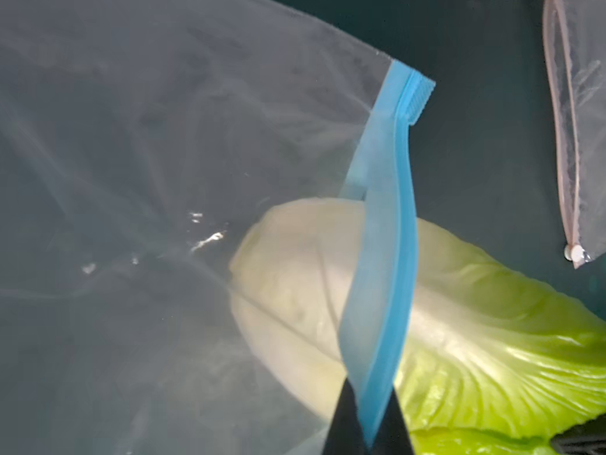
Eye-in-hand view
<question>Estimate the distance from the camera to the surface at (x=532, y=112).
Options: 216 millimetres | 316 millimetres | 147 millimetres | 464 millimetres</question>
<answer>316 millimetres</answer>
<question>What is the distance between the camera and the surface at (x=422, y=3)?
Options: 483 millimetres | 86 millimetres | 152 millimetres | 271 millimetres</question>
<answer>271 millimetres</answer>
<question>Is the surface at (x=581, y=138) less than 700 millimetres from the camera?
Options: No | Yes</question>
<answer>Yes</answer>
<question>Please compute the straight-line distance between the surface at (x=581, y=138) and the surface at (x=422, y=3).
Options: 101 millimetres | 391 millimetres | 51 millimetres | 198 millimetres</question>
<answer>198 millimetres</answer>
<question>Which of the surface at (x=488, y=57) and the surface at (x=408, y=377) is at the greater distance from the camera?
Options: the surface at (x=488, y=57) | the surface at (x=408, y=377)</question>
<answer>the surface at (x=488, y=57)</answer>
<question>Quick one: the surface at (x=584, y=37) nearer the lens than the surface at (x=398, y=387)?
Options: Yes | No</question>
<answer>No</answer>
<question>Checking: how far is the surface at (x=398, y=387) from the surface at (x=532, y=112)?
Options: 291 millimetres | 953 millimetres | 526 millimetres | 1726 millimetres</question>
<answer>291 millimetres</answer>
